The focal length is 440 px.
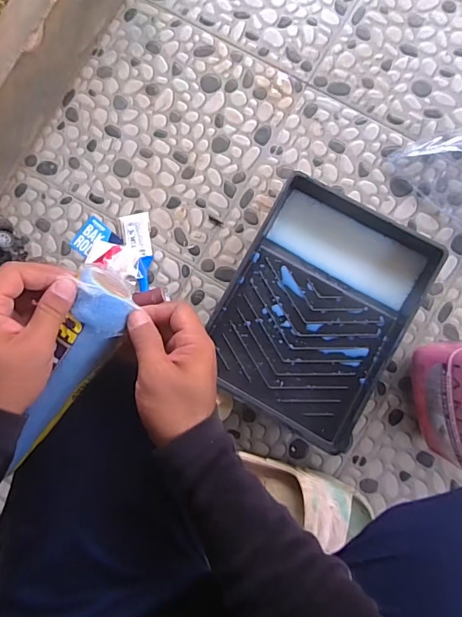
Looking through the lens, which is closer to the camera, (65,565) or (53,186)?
(65,565)

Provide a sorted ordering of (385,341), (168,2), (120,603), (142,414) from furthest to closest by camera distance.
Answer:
(168,2)
(385,341)
(120,603)
(142,414)

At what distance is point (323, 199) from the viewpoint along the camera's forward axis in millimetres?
752

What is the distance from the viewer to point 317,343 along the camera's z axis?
741 millimetres

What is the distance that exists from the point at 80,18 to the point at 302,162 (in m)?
0.47

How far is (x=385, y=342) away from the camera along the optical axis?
2.408 feet

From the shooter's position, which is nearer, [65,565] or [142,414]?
[142,414]

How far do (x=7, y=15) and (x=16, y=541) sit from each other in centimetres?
76.8

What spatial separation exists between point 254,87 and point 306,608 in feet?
2.55

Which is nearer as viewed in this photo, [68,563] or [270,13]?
[68,563]

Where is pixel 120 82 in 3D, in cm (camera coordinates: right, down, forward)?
(-20.9, -42.9, 80.7)

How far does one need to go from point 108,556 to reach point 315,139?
0.71 metres

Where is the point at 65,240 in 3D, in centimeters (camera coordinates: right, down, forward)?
(-30.9, -12.7, 80.2)

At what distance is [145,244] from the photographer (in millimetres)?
782

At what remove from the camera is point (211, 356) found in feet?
1.22

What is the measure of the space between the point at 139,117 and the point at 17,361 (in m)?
0.63

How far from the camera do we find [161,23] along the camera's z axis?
31.82 inches

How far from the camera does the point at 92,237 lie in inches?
31.41

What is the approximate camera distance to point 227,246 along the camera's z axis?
787 mm

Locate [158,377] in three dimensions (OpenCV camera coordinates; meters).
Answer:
(-0.057, 0.053, 0.342)

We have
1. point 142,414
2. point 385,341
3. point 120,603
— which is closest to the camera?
point 142,414

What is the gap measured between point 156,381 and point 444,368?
0.43m

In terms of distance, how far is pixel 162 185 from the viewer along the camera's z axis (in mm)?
797
